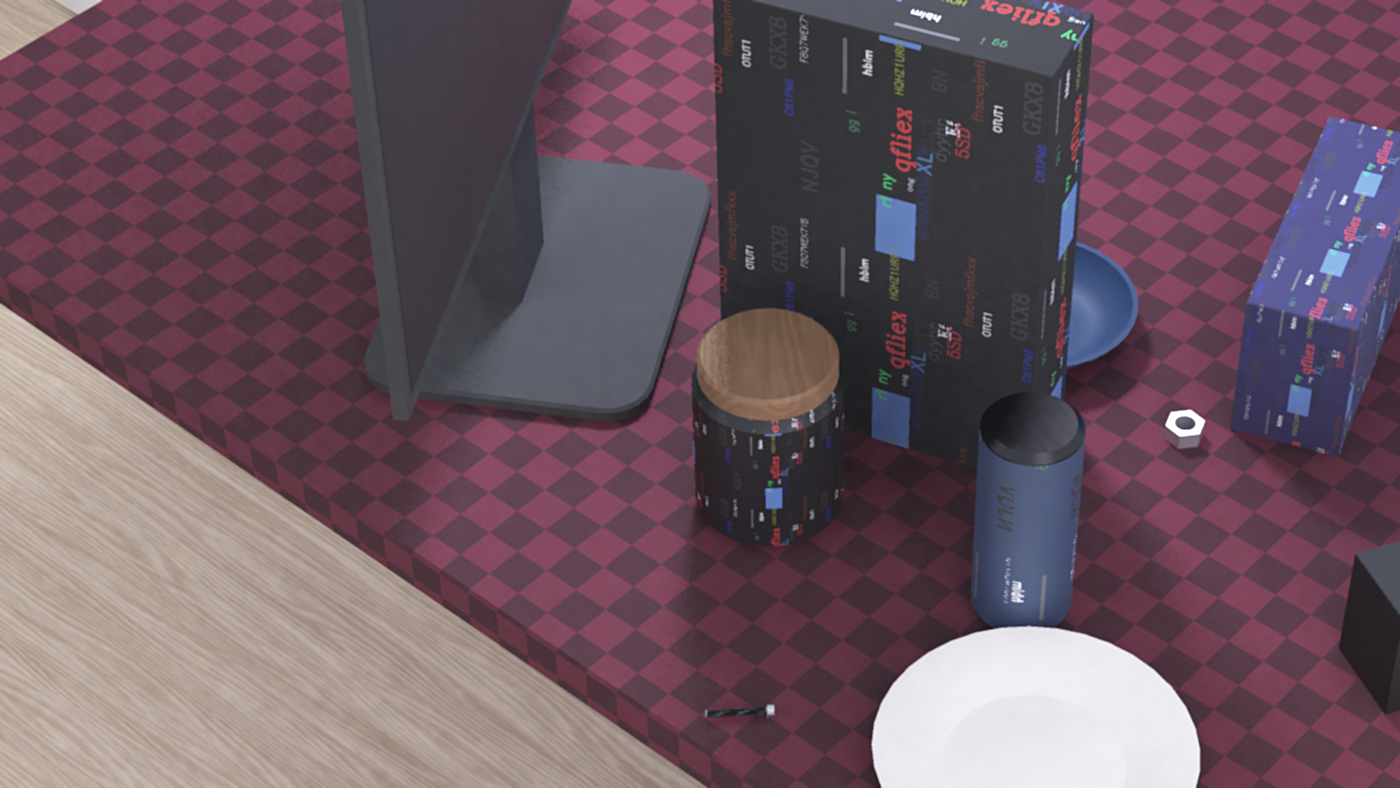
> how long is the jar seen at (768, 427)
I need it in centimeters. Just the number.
13
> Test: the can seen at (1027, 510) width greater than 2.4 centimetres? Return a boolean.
true
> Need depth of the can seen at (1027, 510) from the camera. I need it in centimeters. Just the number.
156
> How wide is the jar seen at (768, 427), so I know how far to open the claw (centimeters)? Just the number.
8
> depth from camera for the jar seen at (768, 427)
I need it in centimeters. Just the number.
162
